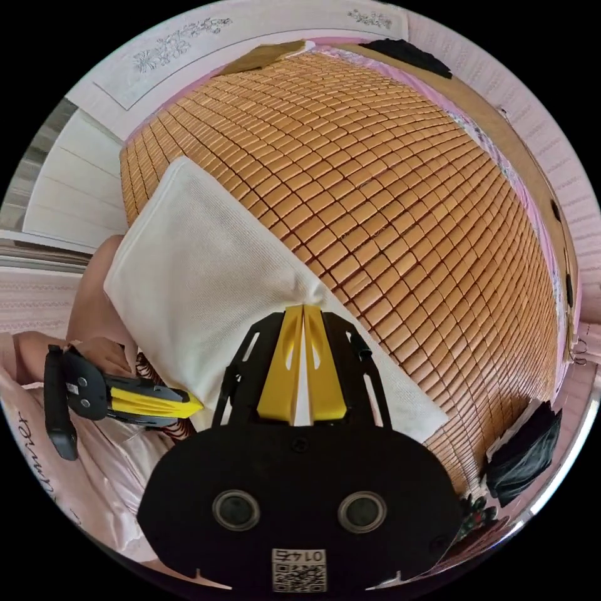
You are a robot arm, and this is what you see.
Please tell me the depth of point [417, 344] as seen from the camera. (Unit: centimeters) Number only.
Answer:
21.0
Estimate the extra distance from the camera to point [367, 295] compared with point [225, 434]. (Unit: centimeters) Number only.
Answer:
16.9
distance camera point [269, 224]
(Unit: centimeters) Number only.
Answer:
21.8
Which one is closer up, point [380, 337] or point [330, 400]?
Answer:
point [330, 400]
